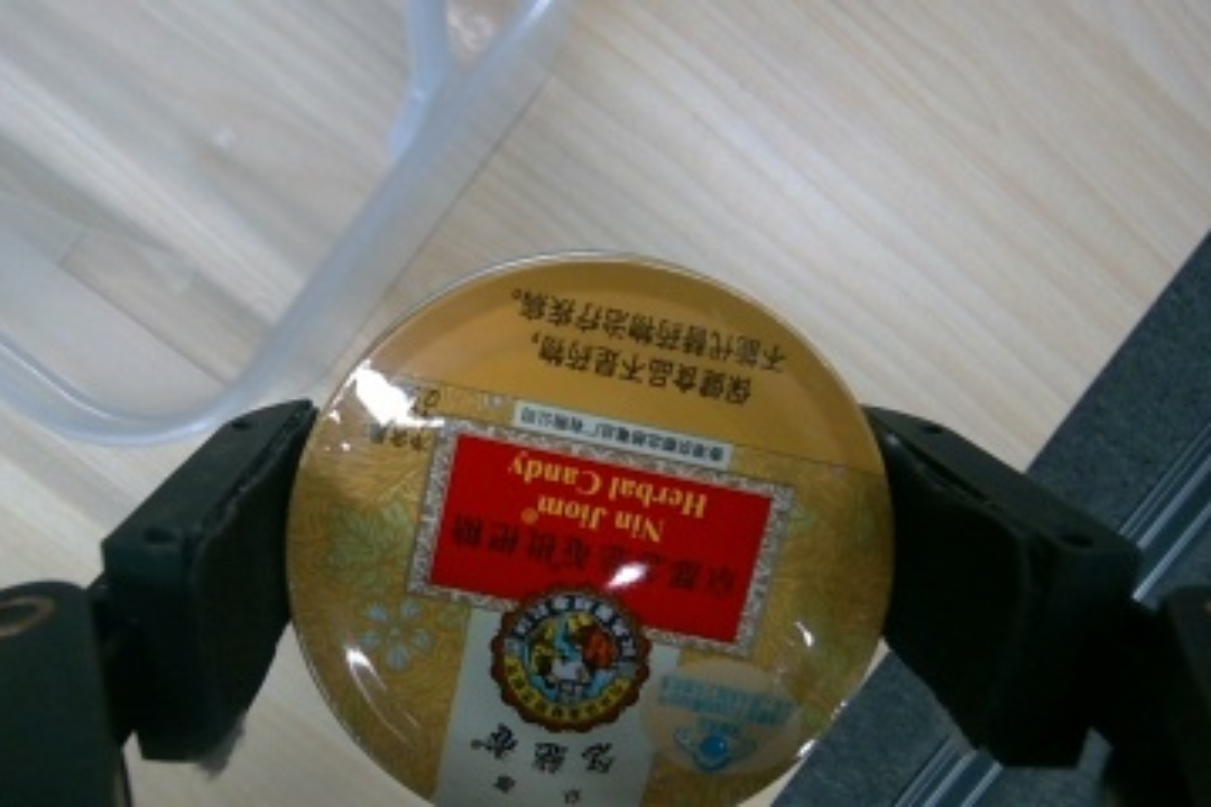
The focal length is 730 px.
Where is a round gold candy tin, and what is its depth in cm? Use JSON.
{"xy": [590, 522], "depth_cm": 7.1}
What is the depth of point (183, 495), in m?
0.070
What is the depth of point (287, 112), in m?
0.248
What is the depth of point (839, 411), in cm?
7.1
